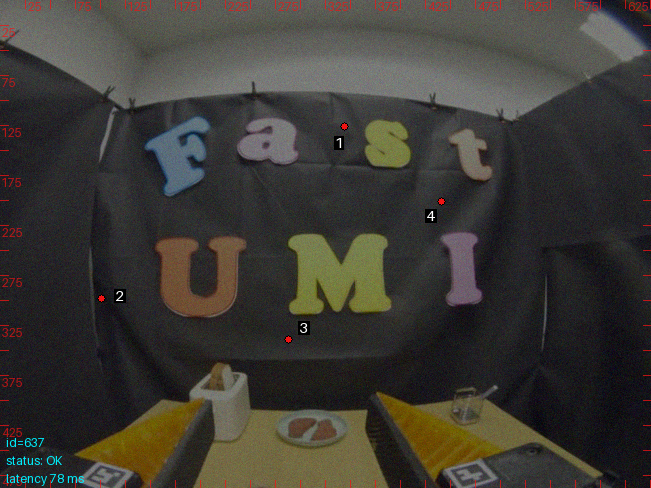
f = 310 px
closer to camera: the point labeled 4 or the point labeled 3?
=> The point labeled 3
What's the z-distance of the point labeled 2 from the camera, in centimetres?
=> 90.7 centimetres
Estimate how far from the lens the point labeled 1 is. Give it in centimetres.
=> 117.8 centimetres
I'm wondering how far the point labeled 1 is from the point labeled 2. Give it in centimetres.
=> 120.1 centimetres
